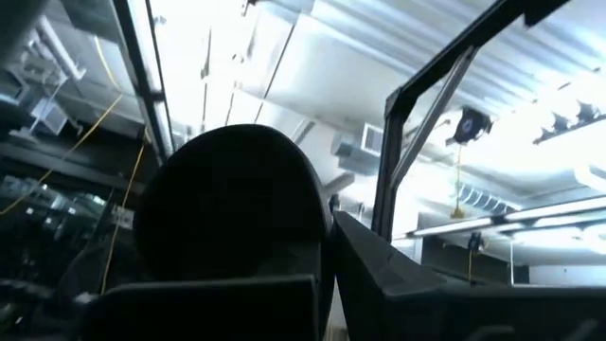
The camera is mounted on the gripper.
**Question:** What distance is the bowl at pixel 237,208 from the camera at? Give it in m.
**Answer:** Roughly 0.10 m from the viewpoint.

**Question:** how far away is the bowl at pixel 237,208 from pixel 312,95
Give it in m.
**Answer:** It's about 2.94 m.

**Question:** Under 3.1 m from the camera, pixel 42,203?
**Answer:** Nope.

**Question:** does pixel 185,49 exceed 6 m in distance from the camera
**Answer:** Nope.

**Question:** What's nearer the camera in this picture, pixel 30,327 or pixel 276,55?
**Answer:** The nearer one is pixel 276,55.

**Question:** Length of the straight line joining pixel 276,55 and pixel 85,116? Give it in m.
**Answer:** I get 3.46 m.

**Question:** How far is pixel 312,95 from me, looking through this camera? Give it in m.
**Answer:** Looks like 2.94 m.

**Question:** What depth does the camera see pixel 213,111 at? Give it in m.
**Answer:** Roughly 3.59 m from the viewpoint.

